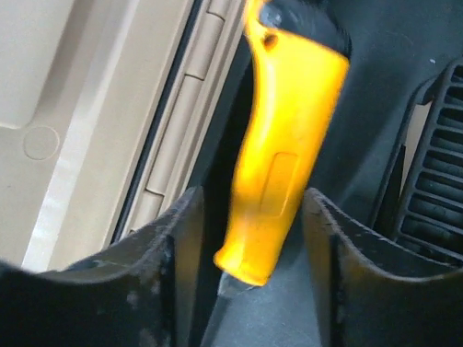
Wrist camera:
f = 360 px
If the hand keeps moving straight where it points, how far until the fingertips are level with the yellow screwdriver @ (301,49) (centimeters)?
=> 2.3 cm in the pointing direction.
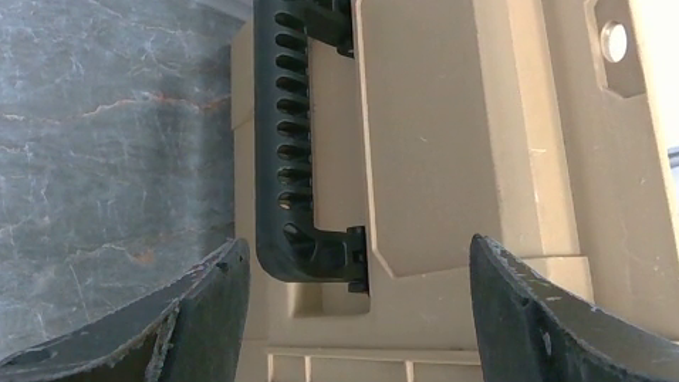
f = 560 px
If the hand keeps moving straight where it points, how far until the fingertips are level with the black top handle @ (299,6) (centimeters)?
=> 13.6 cm in the pointing direction.
